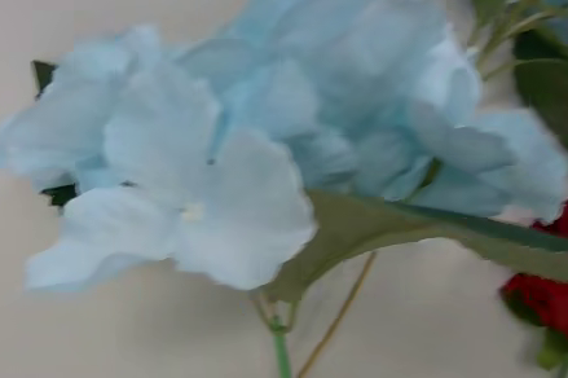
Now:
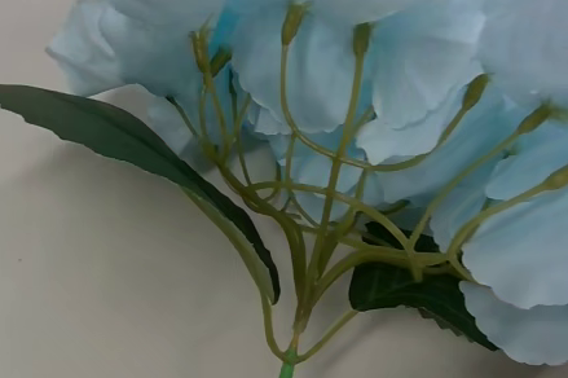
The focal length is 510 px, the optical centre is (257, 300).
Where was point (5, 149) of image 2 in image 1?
out of view
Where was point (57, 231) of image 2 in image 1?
out of view
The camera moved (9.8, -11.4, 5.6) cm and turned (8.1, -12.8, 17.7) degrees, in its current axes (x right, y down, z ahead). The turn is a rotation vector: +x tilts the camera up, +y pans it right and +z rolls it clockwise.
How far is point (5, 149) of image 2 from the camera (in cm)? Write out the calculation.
Same point in image 1: out of view, so can't triangulate
Depth by eye ≈ 17.7 cm
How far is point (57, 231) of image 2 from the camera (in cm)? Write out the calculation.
Same point in image 1: out of view, so can't triangulate
Depth by eye ≈ 17.7 cm
